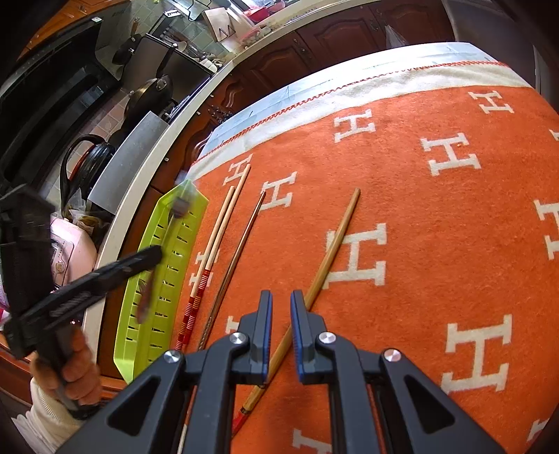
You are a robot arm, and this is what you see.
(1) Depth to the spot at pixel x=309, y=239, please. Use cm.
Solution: 17.0
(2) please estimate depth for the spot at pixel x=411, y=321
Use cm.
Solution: 10.0
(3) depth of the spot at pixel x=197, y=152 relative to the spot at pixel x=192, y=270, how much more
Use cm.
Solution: 35.0
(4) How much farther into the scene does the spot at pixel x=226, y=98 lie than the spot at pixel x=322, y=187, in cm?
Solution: 54.5
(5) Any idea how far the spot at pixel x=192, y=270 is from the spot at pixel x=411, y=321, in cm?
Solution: 24.1
